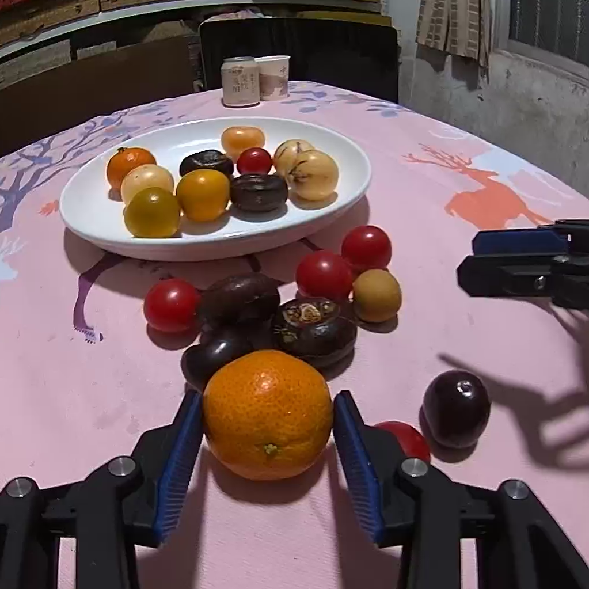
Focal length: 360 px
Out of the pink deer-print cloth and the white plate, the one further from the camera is the white plate.
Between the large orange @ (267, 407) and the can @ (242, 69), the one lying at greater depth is the can.
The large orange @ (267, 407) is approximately 4.3 cm in width.
